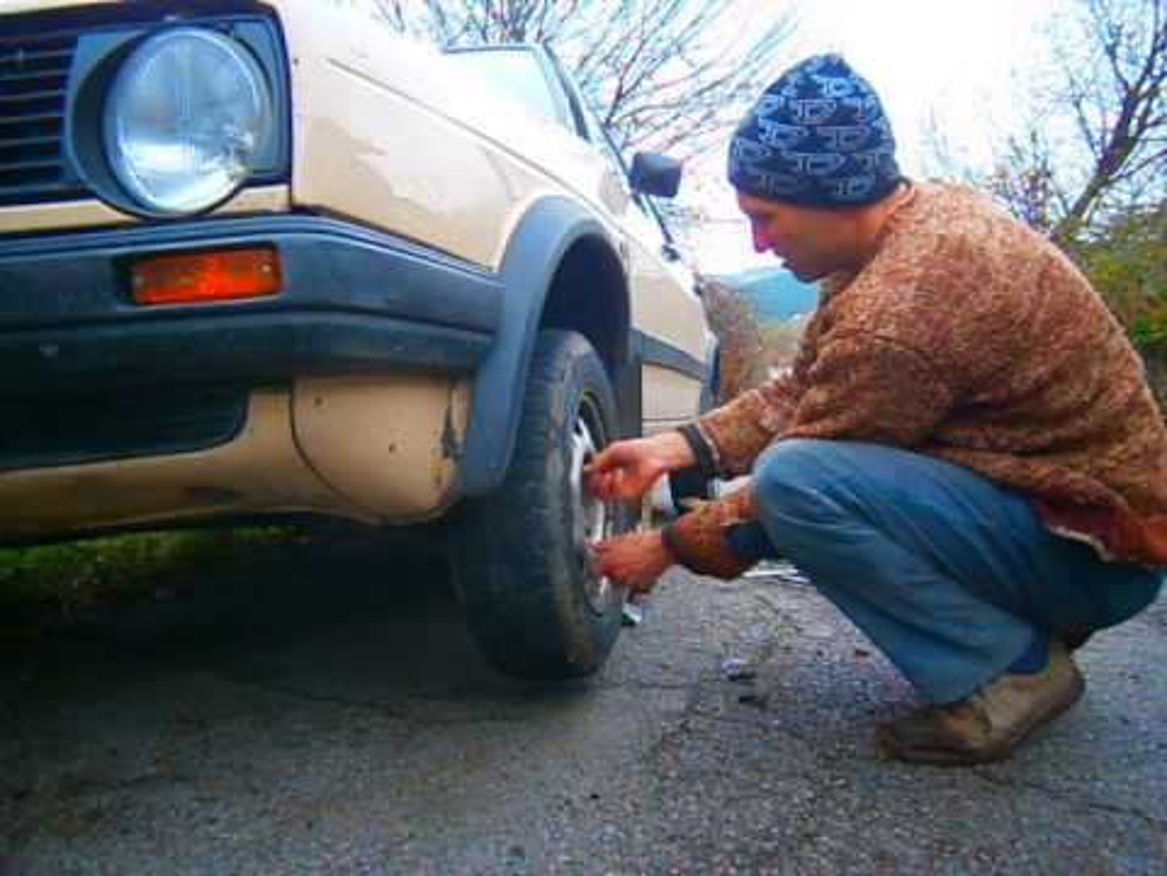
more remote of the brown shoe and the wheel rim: the wheel rim
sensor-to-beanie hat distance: 2.0 meters
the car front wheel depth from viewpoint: 2.0 meters
